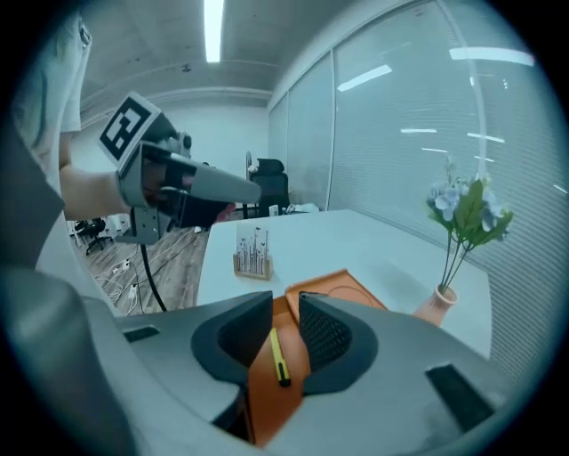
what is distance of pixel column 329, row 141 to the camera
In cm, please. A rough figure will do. 115 centimeters.
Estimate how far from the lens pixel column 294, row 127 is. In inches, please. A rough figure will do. 67 inches.
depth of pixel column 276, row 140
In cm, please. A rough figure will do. 242 centimeters.
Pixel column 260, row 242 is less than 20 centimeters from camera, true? No.
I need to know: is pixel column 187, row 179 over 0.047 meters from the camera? Yes.
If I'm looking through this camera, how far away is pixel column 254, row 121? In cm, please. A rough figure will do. 269 centimeters.
